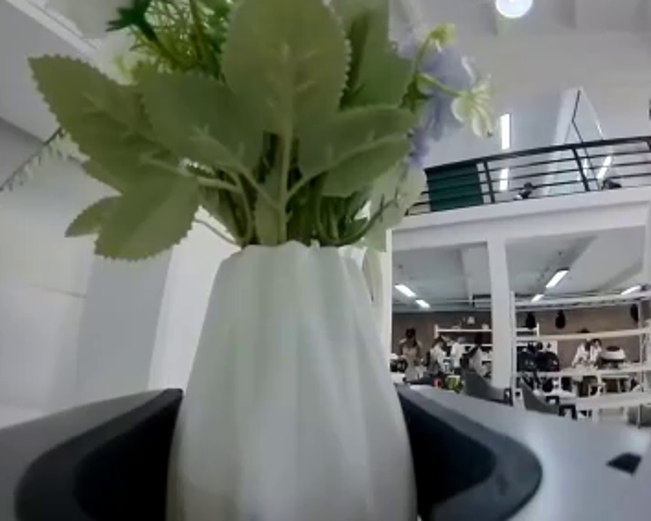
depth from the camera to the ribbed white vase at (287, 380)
6.0 cm
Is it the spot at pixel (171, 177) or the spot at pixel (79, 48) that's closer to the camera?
the spot at pixel (171, 177)
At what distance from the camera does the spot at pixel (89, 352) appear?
34.4 cm
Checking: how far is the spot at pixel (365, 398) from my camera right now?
6.4 cm
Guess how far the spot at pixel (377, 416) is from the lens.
6.3 cm
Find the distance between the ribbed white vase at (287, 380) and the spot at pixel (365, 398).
2.0 cm
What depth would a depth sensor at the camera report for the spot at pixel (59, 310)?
33.9 cm
